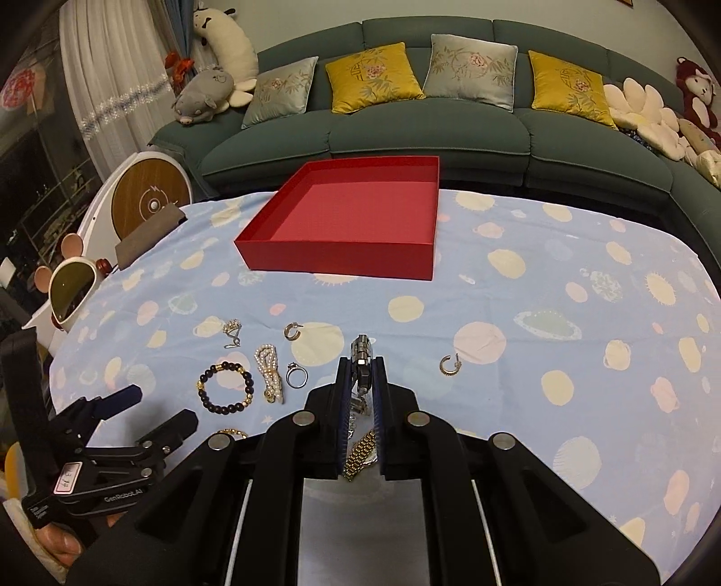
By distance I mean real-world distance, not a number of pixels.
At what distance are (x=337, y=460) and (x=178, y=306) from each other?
36.7cm

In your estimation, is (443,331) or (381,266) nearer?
(443,331)

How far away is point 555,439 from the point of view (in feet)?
0.495

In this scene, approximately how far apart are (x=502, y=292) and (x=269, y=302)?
0.828ft

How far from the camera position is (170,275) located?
384 millimetres

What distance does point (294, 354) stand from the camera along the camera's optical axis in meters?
0.250

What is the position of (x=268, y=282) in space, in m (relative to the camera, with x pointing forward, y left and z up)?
(0.327, 0.112, 0.012)

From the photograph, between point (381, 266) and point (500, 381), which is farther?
point (381, 266)

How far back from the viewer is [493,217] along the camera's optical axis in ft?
1.118

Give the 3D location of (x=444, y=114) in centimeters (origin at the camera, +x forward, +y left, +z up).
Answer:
(79.5, -29.2, 62.3)

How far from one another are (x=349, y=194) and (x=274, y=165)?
713 mm

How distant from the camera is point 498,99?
845 mm

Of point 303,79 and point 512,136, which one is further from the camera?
point 303,79

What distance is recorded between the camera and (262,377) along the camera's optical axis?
9.37 inches

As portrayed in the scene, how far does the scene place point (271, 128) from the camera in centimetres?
103.5

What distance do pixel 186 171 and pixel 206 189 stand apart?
15.2 cm

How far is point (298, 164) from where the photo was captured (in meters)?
0.960

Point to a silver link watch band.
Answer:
(362,354)

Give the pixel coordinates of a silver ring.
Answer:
(296,375)
